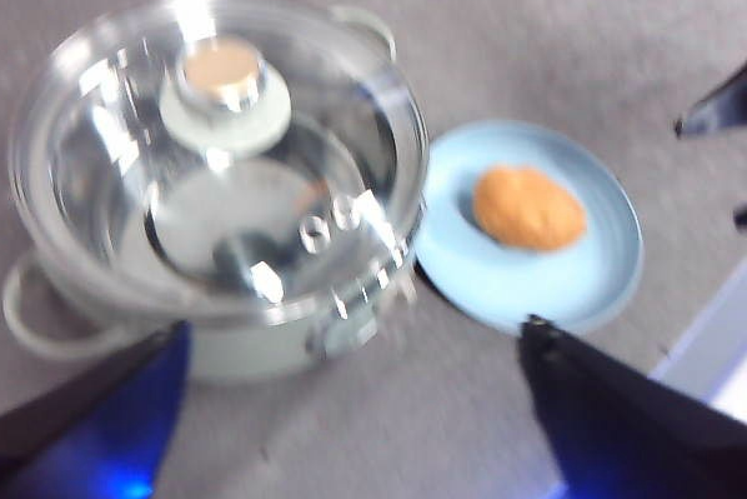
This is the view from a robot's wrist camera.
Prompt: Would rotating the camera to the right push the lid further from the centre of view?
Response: Yes

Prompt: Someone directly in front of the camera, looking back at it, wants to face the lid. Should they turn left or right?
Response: Right

